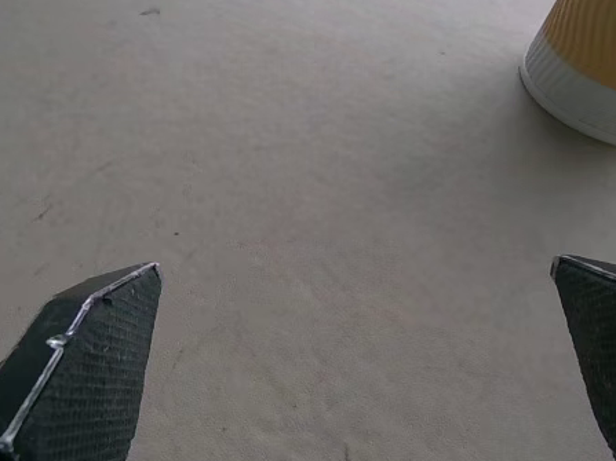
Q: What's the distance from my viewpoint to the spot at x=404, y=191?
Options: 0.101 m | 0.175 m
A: 0.175 m
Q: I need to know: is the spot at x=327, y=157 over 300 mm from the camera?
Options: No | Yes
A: No
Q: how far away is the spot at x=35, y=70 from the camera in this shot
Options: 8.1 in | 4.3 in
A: 8.1 in
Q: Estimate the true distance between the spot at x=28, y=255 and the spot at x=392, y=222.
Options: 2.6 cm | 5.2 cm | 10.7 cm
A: 10.7 cm
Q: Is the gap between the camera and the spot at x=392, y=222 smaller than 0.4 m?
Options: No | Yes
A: Yes
